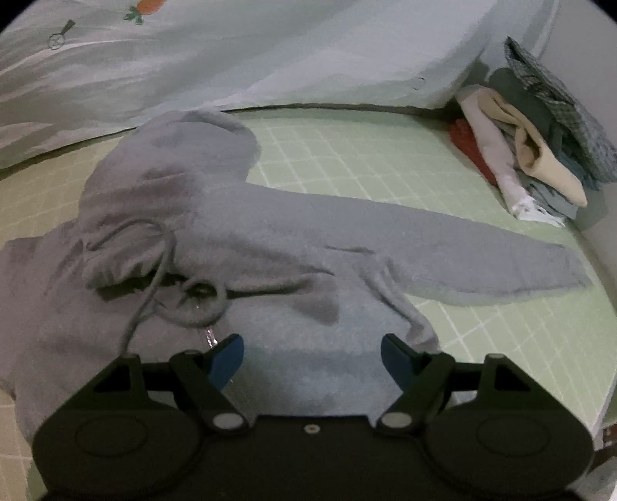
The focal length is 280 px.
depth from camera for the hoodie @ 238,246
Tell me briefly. I'd estimate 233 millimeters.
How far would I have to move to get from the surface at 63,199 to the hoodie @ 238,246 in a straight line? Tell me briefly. About 275 millimeters, straight-line.
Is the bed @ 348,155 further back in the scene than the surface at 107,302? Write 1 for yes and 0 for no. 1
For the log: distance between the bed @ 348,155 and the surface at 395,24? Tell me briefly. Roughly 251 millimeters.
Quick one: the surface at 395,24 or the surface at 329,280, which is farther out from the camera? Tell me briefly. Probably the surface at 395,24.
